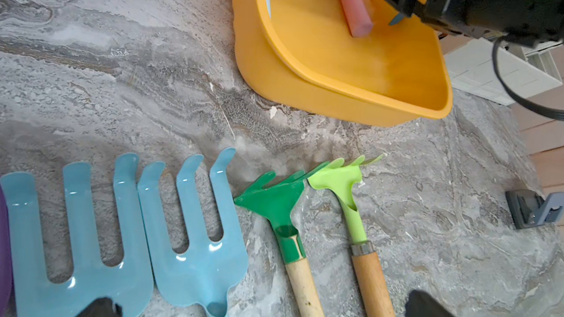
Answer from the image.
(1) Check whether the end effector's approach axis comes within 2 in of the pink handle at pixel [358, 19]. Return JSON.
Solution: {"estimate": false}
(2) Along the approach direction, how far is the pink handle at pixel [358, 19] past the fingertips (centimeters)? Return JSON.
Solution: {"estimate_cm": 30.9}
